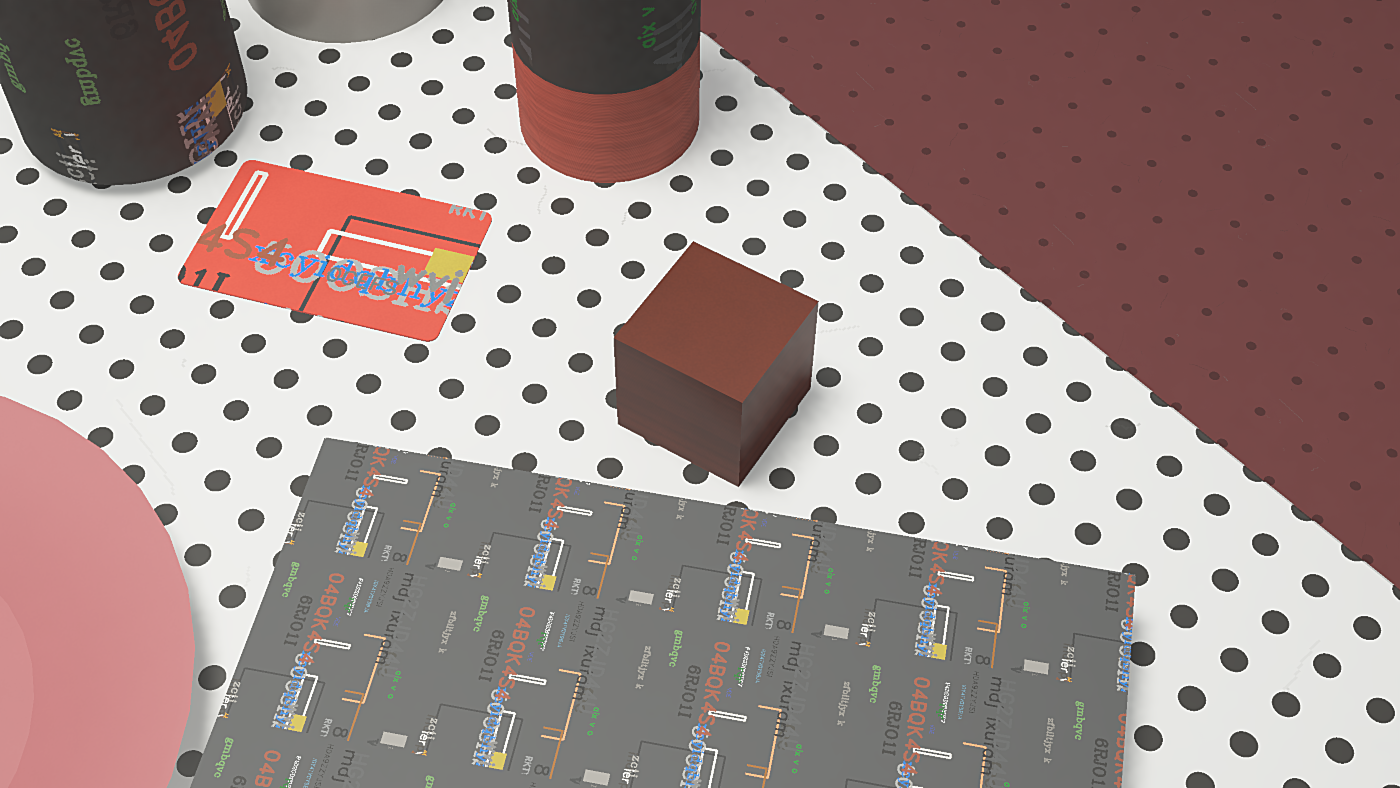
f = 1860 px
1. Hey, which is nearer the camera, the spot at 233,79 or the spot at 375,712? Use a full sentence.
Weighing the spot at 233,79 against the spot at 375,712 for camera distance, the nearer is the spot at 375,712.
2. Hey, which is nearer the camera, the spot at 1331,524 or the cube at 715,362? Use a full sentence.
Weighing the spot at 1331,524 against the cube at 715,362 for camera distance, the nearer is the cube at 715,362.
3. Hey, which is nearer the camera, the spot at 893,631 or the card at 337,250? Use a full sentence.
Weighing the spot at 893,631 against the card at 337,250 for camera distance, the nearer is the spot at 893,631.
